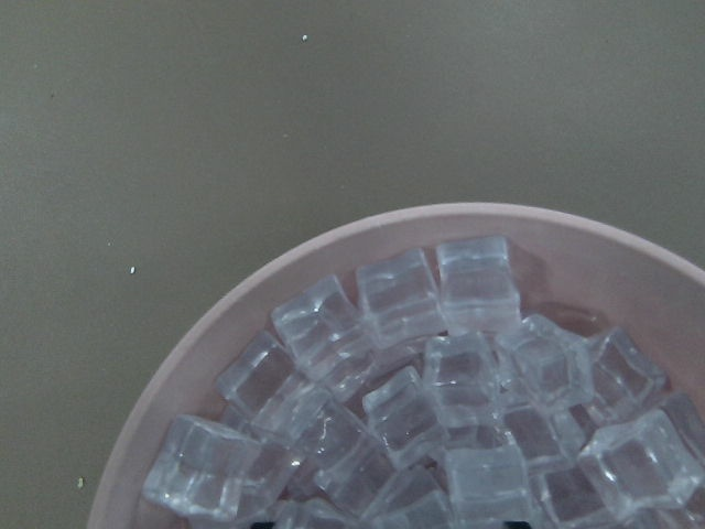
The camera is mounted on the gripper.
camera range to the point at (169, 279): 9.9 inches.
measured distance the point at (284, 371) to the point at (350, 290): 1.3 inches.
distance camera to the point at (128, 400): 9.3 inches.
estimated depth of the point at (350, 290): 6.5 inches.
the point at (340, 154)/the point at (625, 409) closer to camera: The point at (625, 409).
